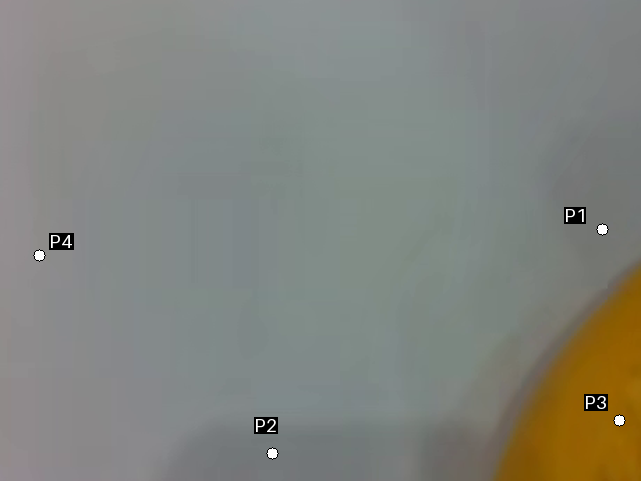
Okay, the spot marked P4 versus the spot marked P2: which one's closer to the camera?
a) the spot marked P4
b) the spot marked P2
b
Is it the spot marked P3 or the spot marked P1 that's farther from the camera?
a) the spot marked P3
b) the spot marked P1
b
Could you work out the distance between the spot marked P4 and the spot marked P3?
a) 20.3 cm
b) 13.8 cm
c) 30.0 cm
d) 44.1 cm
a
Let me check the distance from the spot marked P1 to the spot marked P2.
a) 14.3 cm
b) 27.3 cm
a
